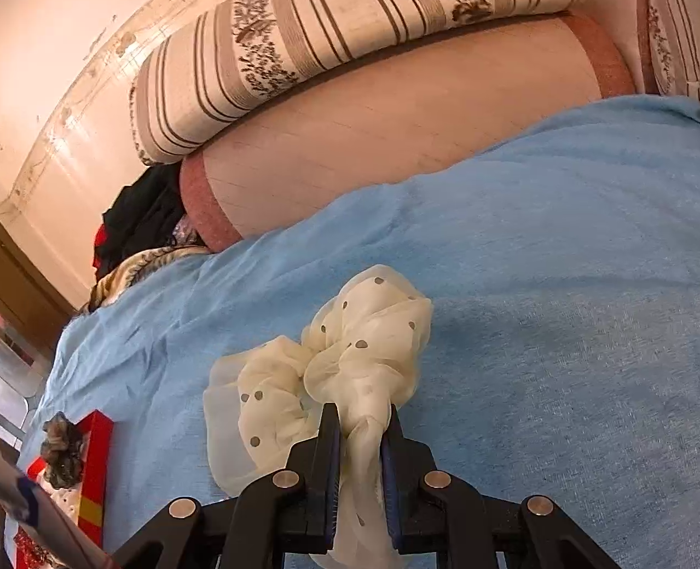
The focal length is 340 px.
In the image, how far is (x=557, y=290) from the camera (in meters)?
0.195

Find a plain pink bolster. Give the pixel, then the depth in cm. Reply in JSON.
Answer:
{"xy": [388, 129], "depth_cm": 42.5}

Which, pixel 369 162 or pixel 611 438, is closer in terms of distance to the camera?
pixel 611 438

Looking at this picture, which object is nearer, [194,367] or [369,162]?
[194,367]

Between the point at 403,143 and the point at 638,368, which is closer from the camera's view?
the point at 638,368

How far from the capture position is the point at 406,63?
0.383 metres

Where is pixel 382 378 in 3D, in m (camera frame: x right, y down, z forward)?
(0.011, 0.031, 0.107)

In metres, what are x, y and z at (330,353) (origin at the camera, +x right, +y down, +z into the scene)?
(-0.008, 0.028, 0.134)

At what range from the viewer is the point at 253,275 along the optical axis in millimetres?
393

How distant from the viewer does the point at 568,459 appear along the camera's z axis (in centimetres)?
12.3

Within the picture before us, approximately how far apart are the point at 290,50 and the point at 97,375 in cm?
56.2

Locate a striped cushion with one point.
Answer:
[361, 19]

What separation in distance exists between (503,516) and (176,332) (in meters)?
0.387

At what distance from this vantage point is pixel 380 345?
0.119 m

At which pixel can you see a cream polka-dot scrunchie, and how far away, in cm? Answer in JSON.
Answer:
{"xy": [361, 332], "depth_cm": 12.9}

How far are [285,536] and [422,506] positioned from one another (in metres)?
0.033

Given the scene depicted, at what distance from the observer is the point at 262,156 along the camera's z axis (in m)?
0.466

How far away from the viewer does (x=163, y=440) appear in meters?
0.255

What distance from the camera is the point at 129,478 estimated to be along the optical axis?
23.6cm

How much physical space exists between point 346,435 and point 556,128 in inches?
17.84
